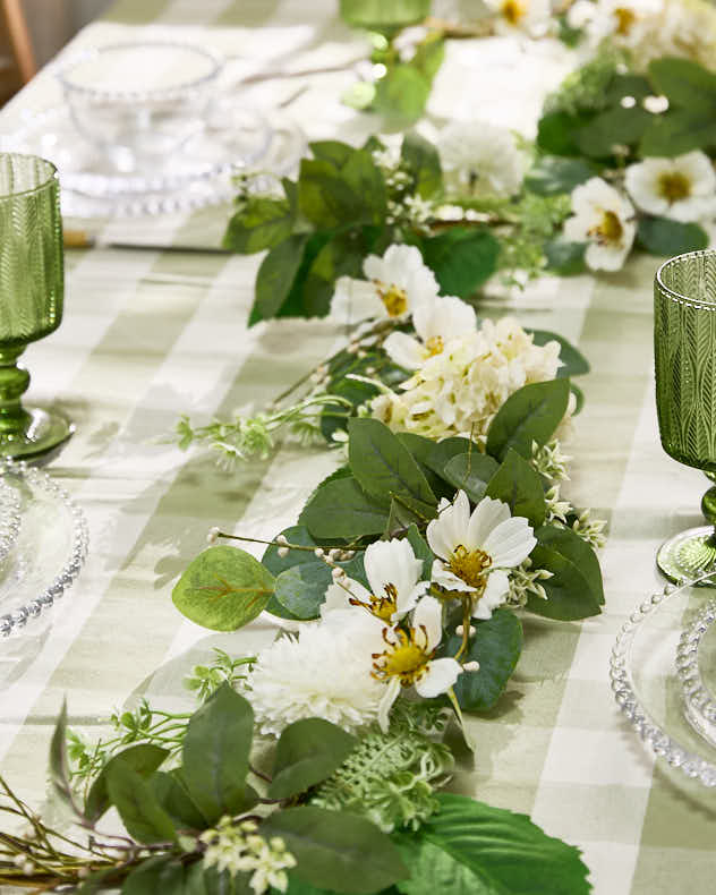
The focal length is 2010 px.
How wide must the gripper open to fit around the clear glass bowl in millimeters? 132 mm
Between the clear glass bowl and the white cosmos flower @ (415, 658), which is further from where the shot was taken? the clear glass bowl
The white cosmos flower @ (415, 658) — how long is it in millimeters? 70 mm
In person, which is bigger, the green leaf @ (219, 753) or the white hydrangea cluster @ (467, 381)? the white hydrangea cluster
